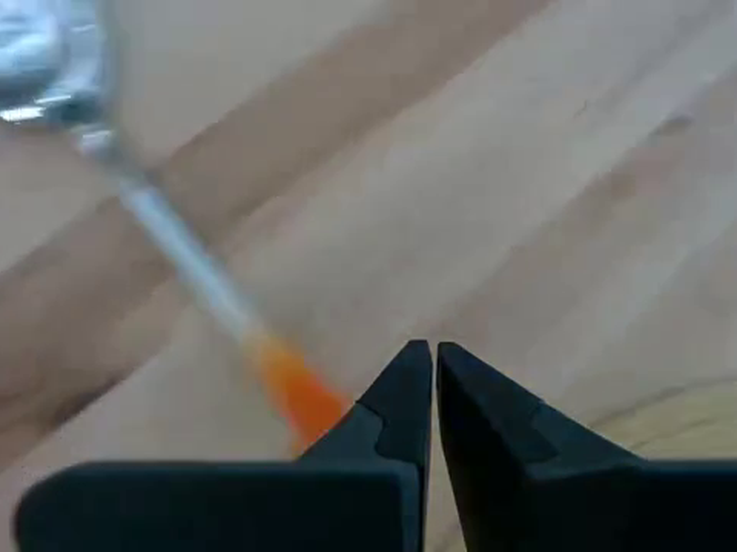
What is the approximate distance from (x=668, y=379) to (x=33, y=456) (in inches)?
7.72

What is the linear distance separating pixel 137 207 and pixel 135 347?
0.131 ft

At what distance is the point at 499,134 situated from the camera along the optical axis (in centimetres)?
16.2

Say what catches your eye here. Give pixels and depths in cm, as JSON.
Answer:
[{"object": "spoon", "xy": [129, 200], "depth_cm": 14.6}]

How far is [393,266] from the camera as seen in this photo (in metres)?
0.15

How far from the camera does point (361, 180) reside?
0.15 m

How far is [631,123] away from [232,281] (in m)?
0.14

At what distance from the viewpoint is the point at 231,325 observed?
14.7 cm

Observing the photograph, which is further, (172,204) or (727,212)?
(727,212)

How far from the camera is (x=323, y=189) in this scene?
0.15m

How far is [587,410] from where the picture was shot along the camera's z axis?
159 millimetres

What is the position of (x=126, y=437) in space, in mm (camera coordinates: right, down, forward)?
(-68, 45, 142)

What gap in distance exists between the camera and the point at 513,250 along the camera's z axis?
6.30 inches

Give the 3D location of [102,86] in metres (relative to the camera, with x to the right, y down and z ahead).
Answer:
(-0.075, -0.054, 0.144)

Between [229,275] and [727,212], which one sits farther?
[727,212]

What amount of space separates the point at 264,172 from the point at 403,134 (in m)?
0.04

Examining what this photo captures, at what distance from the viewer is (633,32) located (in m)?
0.17
